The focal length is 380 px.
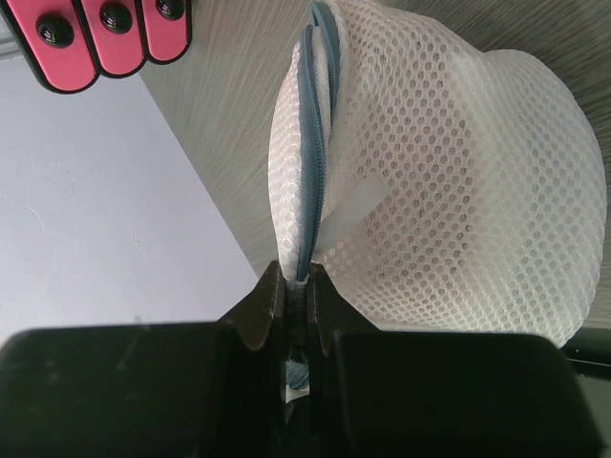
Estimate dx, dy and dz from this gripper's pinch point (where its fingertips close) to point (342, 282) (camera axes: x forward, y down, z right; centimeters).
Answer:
(1.2, 0.5, 1.8)

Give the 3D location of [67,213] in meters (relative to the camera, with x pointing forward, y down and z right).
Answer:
(0.692, -0.029, -0.448)

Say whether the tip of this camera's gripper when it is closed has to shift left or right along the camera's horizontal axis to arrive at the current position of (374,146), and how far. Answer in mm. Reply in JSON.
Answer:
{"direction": "right", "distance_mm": 30}

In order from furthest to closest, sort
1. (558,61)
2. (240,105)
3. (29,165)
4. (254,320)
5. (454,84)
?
(29,165) > (240,105) > (558,61) > (454,84) > (254,320)

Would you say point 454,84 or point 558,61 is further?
point 558,61

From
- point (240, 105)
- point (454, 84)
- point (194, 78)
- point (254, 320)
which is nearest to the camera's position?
point (254, 320)

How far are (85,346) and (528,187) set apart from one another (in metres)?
0.171

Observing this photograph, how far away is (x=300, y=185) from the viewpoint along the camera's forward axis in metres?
0.120

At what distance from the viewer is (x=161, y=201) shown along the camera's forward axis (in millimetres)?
758

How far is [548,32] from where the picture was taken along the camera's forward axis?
0.567ft

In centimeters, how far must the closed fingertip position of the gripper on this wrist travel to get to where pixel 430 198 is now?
6.4

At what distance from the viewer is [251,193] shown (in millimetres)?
581

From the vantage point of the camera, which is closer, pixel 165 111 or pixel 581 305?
pixel 581 305

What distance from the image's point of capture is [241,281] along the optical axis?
2.603ft

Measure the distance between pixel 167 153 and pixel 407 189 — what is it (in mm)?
717

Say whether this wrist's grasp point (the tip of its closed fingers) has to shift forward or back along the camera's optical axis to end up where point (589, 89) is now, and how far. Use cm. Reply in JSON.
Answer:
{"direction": "forward", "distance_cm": 2.1}

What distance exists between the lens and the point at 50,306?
2.163 feet

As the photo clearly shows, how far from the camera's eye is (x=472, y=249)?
16.0cm

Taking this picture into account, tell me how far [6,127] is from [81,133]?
0.393ft

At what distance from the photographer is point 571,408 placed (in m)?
0.031

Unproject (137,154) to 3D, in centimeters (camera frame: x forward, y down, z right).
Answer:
(75.5, -15.1, -34.3)

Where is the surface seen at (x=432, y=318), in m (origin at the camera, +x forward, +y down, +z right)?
(0.166, 0.040, 0.056)

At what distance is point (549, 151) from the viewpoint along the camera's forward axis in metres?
0.158

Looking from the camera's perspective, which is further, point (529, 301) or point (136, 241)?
point (136, 241)

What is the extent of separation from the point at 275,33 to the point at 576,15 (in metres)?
0.243

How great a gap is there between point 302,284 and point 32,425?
0.092 meters

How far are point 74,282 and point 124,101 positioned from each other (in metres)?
0.373
